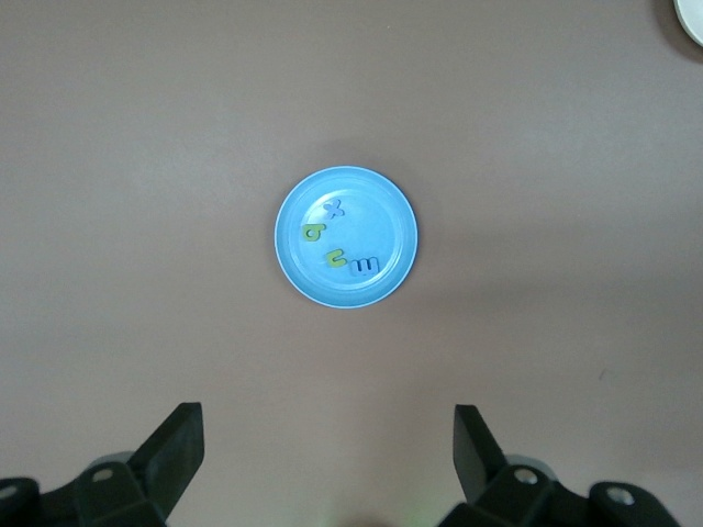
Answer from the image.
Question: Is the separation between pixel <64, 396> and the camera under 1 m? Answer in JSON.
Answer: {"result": true}

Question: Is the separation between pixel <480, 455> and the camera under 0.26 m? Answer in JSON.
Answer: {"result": true}

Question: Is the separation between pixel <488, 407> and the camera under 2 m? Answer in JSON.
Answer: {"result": true}

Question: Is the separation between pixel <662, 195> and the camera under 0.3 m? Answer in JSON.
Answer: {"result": false}

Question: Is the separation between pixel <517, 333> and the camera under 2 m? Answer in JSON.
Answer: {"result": true}

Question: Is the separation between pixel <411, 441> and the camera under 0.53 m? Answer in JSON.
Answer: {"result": false}

